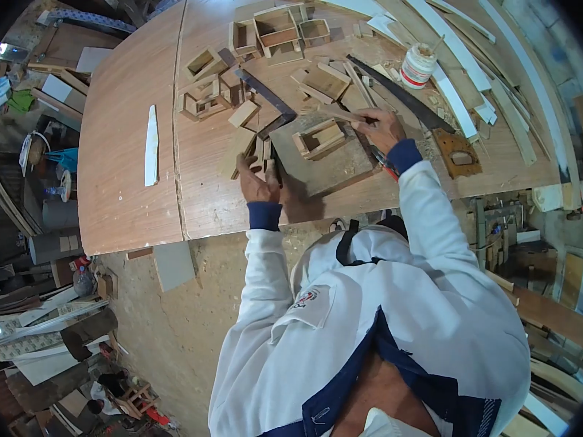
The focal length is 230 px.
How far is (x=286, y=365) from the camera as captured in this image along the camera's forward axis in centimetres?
20.1

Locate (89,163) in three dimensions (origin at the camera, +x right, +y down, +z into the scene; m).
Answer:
(-1.015, -0.292, 0.758)

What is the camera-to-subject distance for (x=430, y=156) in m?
0.479

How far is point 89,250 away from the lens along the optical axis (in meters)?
0.787

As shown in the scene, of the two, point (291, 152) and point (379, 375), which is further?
point (291, 152)

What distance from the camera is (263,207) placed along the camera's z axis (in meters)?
0.433

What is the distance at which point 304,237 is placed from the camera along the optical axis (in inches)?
53.02

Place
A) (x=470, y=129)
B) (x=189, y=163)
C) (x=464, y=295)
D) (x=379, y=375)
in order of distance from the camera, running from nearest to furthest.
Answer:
1. (x=379, y=375)
2. (x=464, y=295)
3. (x=470, y=129)
4. (x=189, y=163)

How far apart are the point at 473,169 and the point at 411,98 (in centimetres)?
24.7

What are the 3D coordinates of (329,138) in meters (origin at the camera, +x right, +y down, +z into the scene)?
(0.084, -0.176, 0.467)

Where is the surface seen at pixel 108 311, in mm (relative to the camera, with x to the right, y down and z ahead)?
(-2185, 1083, 1825)

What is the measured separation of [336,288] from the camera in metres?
0.323

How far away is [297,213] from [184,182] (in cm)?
35.8

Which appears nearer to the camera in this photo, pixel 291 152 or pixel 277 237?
pixel 277 237

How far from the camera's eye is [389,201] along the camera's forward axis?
514mm

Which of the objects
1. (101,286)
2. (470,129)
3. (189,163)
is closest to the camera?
(470,129)

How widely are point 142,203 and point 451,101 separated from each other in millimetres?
1015

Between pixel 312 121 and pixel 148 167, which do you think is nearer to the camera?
pixel 312 121

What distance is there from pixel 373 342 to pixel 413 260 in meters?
0.267

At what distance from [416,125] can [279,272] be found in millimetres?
489

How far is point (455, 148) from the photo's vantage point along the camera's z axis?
43.9 centimetres

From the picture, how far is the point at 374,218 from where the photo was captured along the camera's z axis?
1.254m

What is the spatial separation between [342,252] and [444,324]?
247 millimetres
